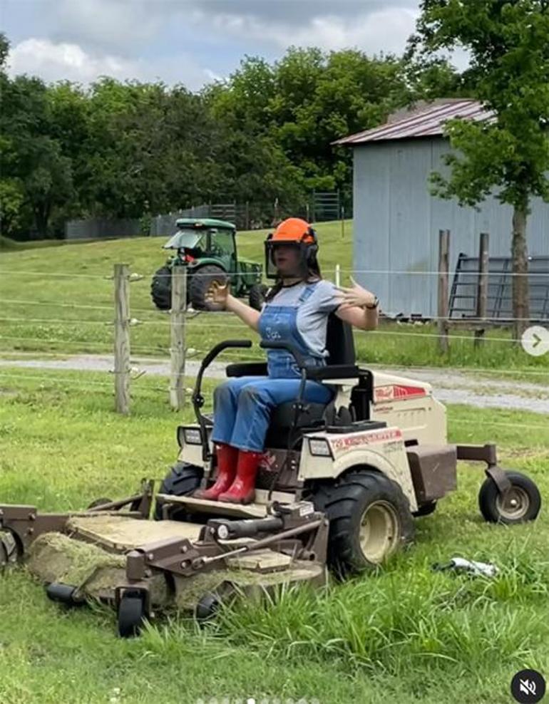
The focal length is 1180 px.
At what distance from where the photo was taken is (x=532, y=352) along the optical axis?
51.1 ft

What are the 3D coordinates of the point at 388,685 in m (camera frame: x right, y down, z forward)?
(0.40, 1.17, 4.14)

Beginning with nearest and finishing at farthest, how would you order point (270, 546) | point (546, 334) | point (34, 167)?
point (270, 546) → point (546, 334) → point (34, 167)

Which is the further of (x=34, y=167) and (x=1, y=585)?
(x=34, y=167)

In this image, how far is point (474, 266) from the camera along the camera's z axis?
21.9 metres

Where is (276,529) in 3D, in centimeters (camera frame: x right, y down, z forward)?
(1, 79, 530)

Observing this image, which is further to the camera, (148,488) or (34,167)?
(34,167)

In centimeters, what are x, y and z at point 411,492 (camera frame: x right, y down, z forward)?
(71, 73, 613)

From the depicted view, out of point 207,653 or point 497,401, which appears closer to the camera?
point 207,653

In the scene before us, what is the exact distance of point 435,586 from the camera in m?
4.97

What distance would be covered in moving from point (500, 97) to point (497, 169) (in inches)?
38.1

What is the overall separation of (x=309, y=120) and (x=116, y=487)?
5774cm

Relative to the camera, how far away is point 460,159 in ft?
65.0

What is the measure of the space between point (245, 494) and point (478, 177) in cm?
1138

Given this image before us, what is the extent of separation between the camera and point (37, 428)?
10.0m

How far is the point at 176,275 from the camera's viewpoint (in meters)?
11.5

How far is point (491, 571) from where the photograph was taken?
17.5ft

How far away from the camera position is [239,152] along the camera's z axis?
5416 cm

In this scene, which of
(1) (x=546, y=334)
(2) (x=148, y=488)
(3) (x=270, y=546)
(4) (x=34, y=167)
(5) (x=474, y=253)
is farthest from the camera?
(4) (x=34, y=167)

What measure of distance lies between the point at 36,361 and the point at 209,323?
198 inches

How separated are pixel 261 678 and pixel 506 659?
90 cm

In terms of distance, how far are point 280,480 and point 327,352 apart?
707 millimetres

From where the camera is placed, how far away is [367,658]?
4.30m
